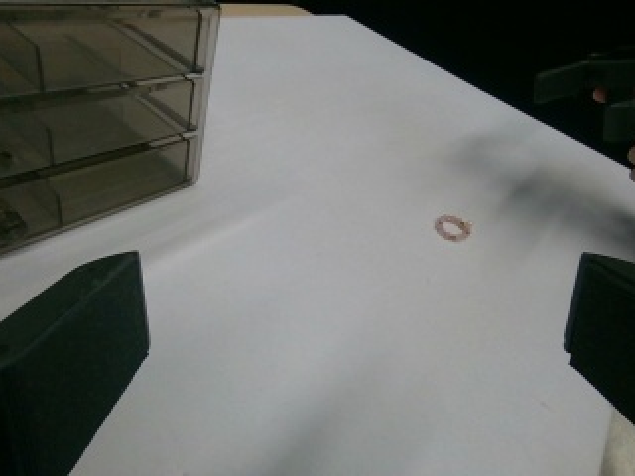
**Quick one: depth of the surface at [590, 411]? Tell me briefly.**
Looking through the camera, the surface at [590, 411] is about 22.5 centimetres away.

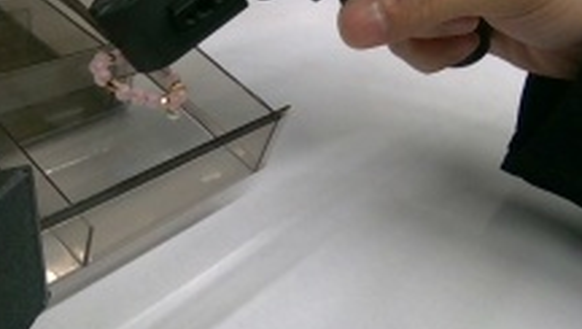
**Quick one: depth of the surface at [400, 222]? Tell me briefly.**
Looking through the camera, the surface at [400, 222] is about 26.3 centimetres away.

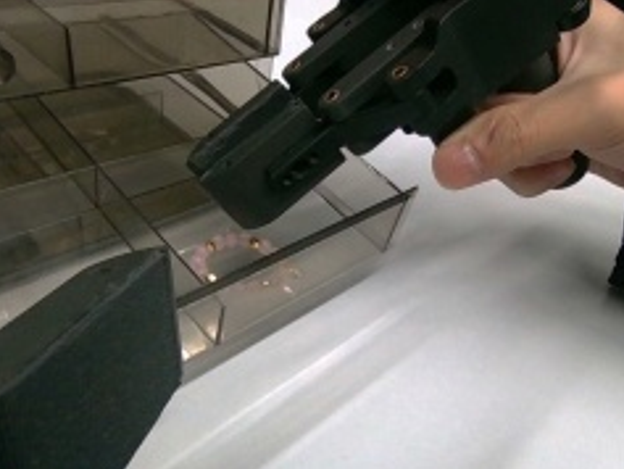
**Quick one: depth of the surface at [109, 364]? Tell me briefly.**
Looking through the camera, the surface at [109, 364] is about 7.3 centimetres away.

